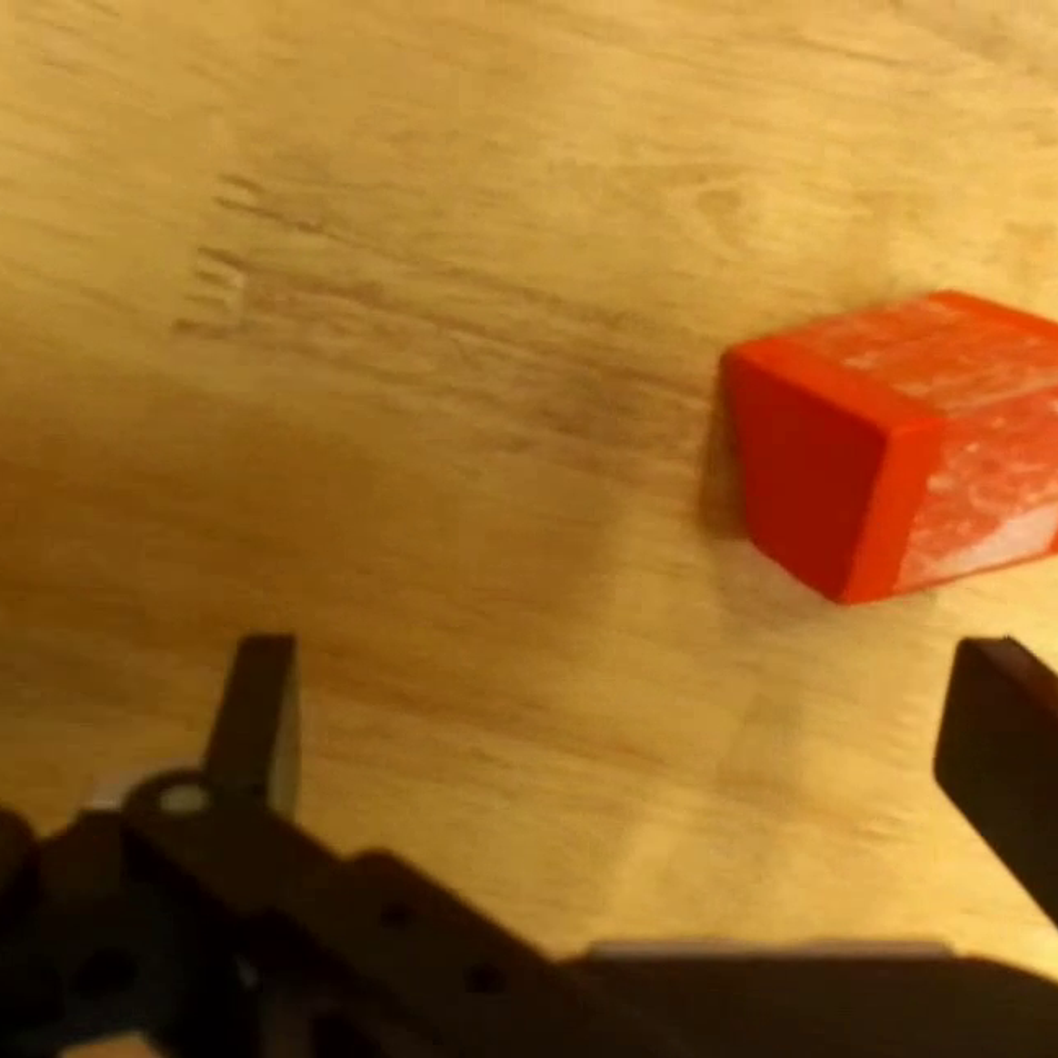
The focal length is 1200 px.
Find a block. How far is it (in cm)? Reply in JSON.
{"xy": [931, 448], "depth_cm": 14.9}
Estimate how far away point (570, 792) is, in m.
0.186
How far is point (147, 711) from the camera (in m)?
0.168
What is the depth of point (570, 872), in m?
0.188
